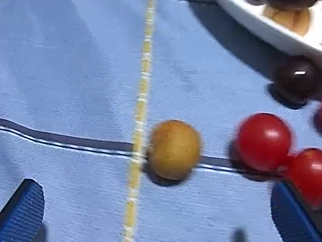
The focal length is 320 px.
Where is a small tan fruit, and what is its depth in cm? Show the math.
Pixel: (174, 150)
Edges: (166, 181), (182, 121)
Size in the image = sqrt((182 - 166)^2 + (181 - 121)^2) = 62 px
Real size: about 3.0 cm
Depth = focal length * real size / size in the image = 320 * 3.0 / 62 = 15.5 cm
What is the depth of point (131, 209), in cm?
14.9
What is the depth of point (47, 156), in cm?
16.8
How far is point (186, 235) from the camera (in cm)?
14.2
